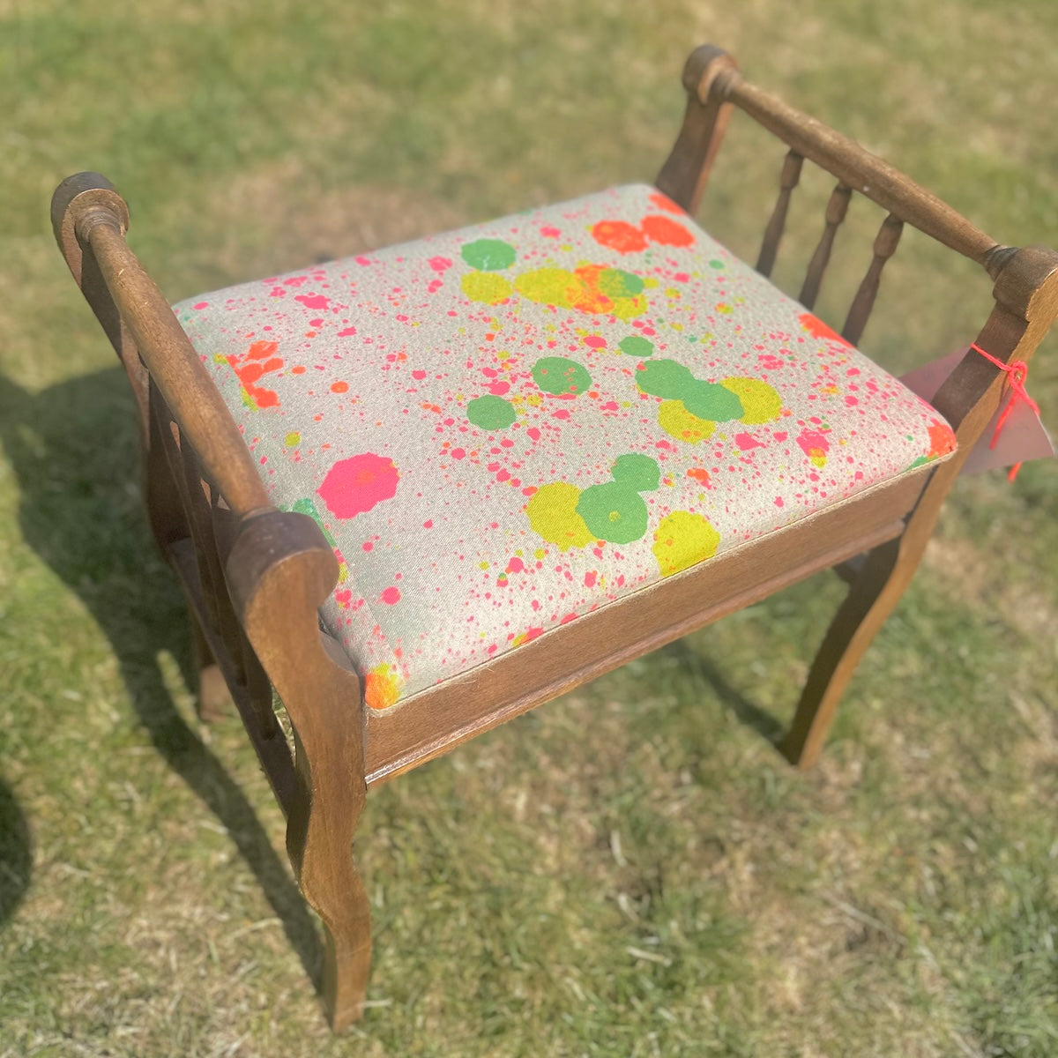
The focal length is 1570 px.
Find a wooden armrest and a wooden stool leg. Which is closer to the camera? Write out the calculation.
Wooden armrest: at (150, 334), depth ≈ 104.6 cm
Wooden stool leg: at (335, 890), depth ≈ 119.2 cm
Compare the depths: 104.6 < 119.2
Closer: wooden armrest
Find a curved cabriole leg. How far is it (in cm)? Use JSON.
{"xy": [321, 735], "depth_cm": 104.4}
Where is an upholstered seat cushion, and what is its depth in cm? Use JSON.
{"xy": [540, 419], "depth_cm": 119.5}
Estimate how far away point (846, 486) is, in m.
1.23
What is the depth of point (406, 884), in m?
1.50
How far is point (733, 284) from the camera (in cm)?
135.4
